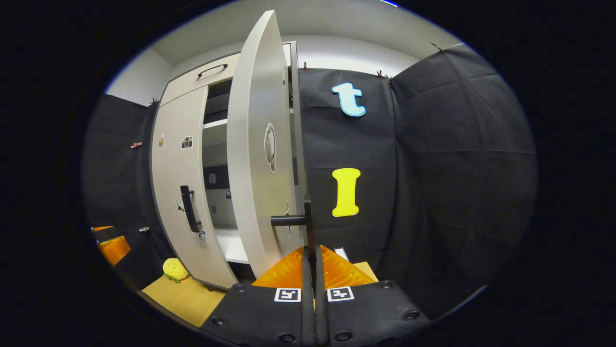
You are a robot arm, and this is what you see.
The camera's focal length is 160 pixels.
[INFO] range offset the spot at pixel (205, 187) behind the spot at pixel (196, 116): 0.11 metres
[INFO] the spot at pixel (437, 201) camera range: 0.20 metres
[INFO] the spot at pixel (364, 70) range from camera: 0.30 metres
[INFO] farther from camera (the spot at pixel (332, 103) vs the spot at pixel (208, 229)): the spot at pixel (332, 103)
